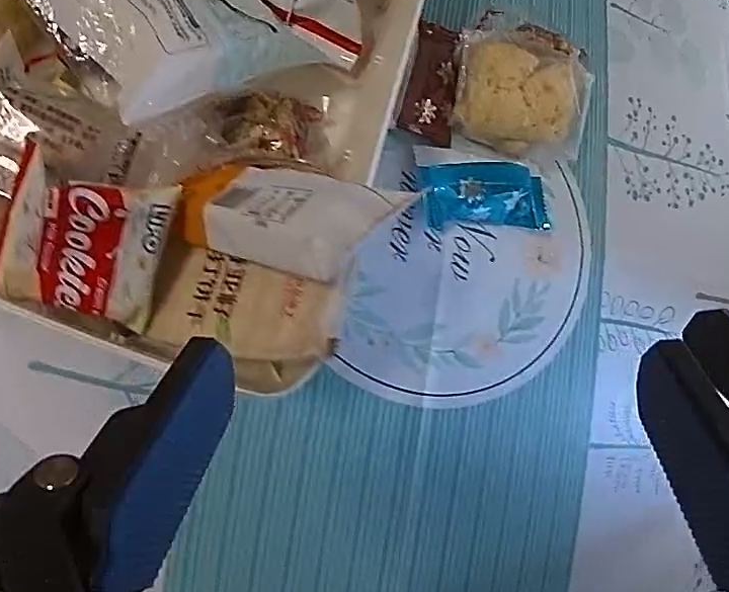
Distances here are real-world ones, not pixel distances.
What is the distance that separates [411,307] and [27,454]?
0.22m

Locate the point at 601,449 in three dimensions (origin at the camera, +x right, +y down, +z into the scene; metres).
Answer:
(0.141, 0.098, 0.356)

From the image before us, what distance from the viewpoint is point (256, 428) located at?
0.999ft

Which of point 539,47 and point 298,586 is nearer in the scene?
point 298,586

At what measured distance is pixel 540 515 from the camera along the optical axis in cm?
33.7

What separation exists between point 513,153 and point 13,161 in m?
0.27

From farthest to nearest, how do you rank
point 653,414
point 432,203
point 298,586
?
point 432,203 → point 298,586 → point 653,414

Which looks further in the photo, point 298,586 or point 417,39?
point 417,39

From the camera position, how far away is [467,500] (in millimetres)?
328

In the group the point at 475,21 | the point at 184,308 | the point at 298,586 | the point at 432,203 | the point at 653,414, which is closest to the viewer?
the point at 653,414

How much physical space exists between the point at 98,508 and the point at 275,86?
29.1 centimetres

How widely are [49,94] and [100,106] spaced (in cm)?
2.7

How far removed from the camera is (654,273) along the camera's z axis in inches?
15.29

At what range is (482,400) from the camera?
1.114ft

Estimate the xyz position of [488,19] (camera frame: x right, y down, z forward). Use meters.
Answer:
(0.080, -0.180, 0.376)

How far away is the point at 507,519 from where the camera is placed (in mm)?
332

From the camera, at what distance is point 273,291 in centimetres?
23.8

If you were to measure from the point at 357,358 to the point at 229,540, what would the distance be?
0.382 feet

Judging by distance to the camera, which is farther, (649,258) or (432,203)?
(649,258)

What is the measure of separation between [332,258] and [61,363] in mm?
162

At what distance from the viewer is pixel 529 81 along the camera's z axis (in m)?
0.34

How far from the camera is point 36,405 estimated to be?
275 millimetres

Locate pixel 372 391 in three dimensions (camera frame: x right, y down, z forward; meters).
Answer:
(0.003, 0.050, 0.324)
